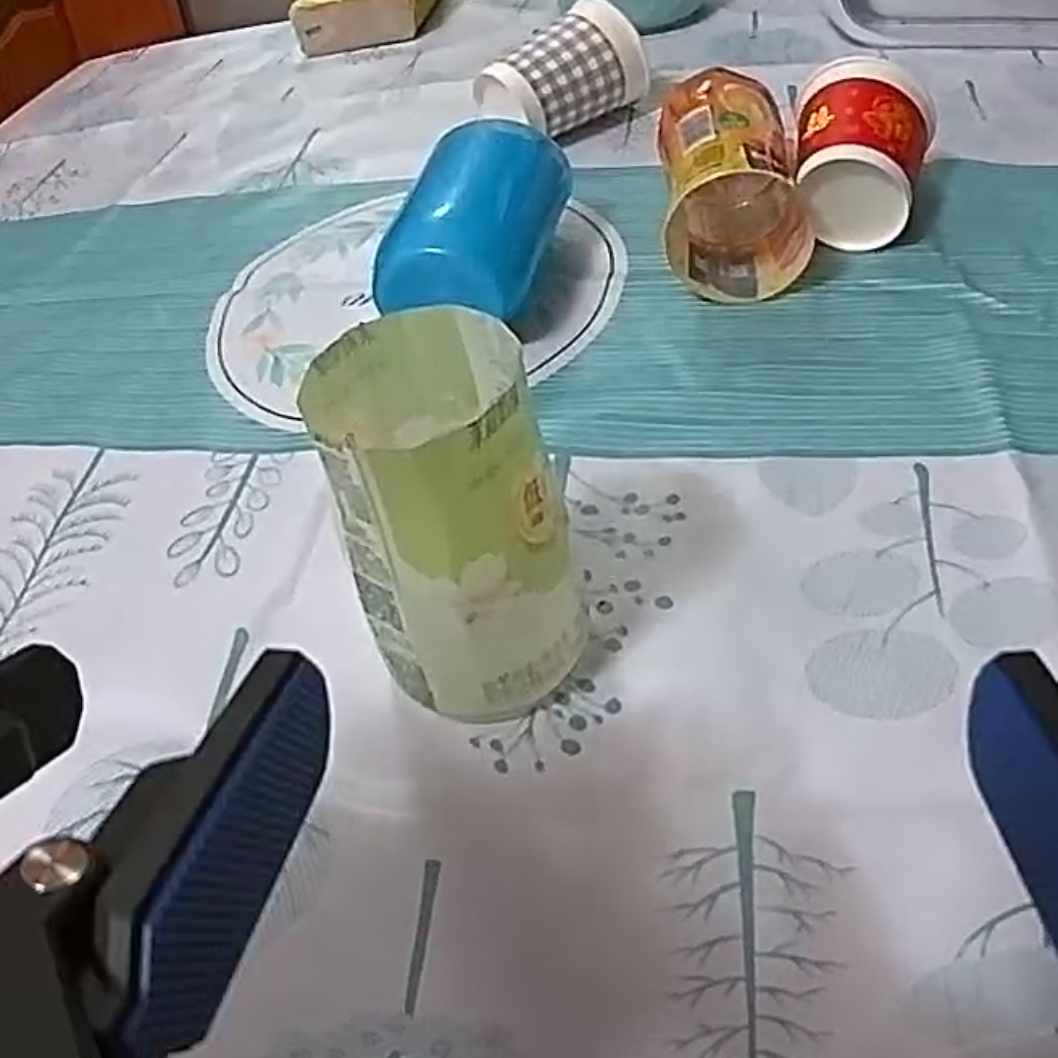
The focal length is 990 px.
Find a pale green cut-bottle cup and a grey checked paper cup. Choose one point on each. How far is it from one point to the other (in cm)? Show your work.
Pale green cut-bottle cup: pixel (452, 520), depth: about 22.7 cm
Grey checked paper cup: pixel (566, 70), depth: about 53.3 cm
Offset in the image plane: about 21.2 cm
Depth offset = 53.3 - 22.7 = 30.6 cm
Distance = sqrt(offset in the image plane^2 + depth offset^2) = sqrt(21.2^2 + 30.6^2) = 37.2 cm
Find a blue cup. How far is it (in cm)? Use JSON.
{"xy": [470, 231], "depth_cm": 39.1}
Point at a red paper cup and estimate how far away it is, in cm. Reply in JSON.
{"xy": [858, 147], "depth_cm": 41.9}
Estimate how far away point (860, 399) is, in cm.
37.0
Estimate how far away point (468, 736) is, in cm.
27.1
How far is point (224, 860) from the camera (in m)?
0.08
